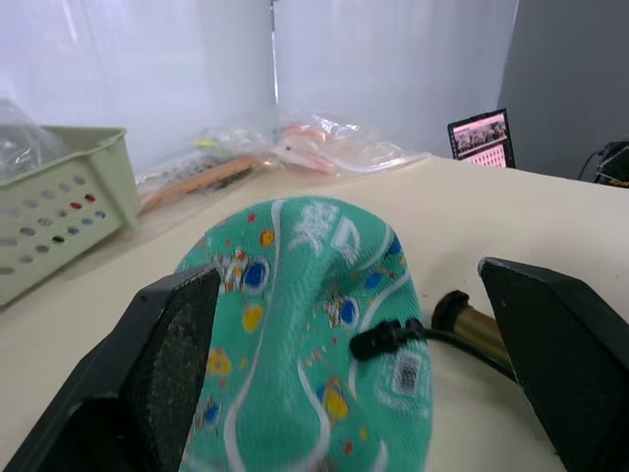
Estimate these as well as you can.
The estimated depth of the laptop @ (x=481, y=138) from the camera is 35.1in.
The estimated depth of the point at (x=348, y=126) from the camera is 29.1in.
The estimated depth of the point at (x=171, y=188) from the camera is 21.8in.
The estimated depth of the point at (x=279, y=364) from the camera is 5.0in.
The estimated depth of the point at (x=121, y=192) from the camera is 17.1in.
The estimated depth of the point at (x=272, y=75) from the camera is 39.1in.
